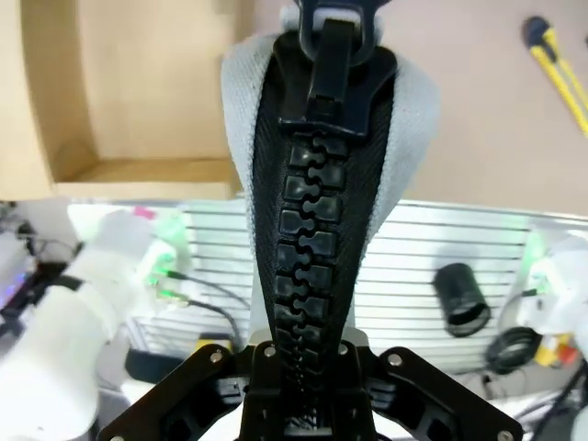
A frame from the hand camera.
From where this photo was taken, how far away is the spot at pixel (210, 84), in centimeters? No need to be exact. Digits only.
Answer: 28
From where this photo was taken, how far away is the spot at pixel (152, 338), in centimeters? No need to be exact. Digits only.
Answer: 71
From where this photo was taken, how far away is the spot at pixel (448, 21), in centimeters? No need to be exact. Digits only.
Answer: 23
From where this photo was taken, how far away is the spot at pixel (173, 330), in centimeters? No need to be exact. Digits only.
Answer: 68
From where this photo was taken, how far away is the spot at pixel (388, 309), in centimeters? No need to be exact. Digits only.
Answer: 59
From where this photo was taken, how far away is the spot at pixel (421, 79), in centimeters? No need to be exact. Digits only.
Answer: 8
